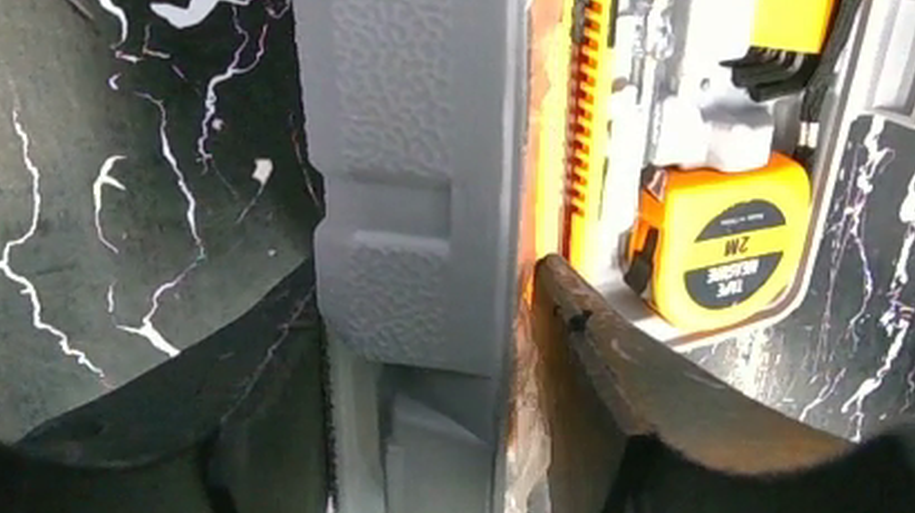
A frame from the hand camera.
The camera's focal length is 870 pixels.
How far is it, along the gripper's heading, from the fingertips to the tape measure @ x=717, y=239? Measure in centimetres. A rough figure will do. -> 8 centimetres
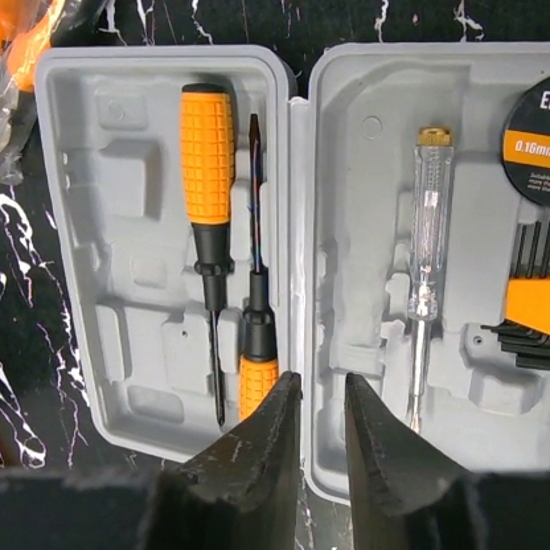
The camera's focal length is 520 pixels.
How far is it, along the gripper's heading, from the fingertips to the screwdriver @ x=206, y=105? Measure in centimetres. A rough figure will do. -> 12 centimetres
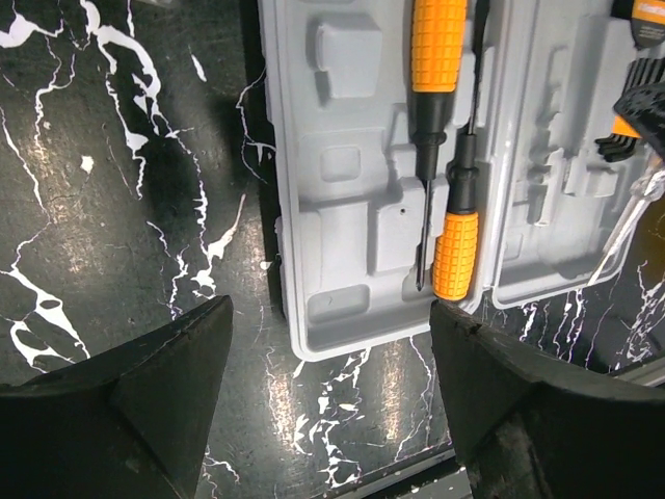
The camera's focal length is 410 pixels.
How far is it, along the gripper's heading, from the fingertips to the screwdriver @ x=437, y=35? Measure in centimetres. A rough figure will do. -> 10 centimetres
